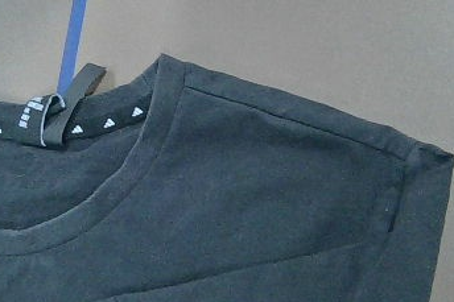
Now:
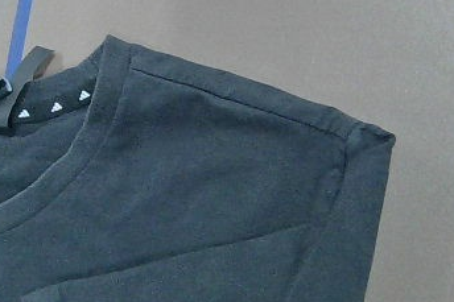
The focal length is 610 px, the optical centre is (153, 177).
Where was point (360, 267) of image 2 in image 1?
[421, 284]
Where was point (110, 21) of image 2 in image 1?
[161, 40]
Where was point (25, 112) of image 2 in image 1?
[78, 128]
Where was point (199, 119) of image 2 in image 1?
[254, 136]
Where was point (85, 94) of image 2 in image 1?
[138, 110]
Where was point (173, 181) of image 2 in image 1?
[228, 197]
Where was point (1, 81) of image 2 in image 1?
[55, 97]
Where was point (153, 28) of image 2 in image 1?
[206, 46]
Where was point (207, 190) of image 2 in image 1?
[263, 207]
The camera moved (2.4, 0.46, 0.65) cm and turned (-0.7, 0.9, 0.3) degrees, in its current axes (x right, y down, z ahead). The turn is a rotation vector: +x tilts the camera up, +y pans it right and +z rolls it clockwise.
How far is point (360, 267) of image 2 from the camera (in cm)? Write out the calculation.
Match in image 1: (421, 284)
Lens distortion: small
Without the rotation = (421, 284) rotated by (0.7, -0.9, -0.3) degrees = (410, 274)
Parallax in x = 410 - 360 = 50 px
Pixels from centre = 410 - 153 = 257 px
Depth = (focal length * move right - pixels from centre * move ahead) / parallax = (610 * 2.4 - 257 * 0.65) / 50 = (1464 - 167.05) / 50 = 1296.95 / 50 = 25.9 cm
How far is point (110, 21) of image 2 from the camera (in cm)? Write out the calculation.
Match in image 1: (161, 40)
Lens distortion: small
Without the rotation = (161, 40) rotated by (0.7, -0.9, -0.3) degrees = (151, 32)
Parallax in x = 151 - 110 = 41 px
Pixels from centre = 151 - 153 = -2 px
Depth = (focal length * move right - pixels from centre * move ahead) / parallax = (610 * 2.4 - (-2) * 0.65) / 41 = (1464 - (-1.3)) / 41 = 1465.3 / 41 = 35.7 cm
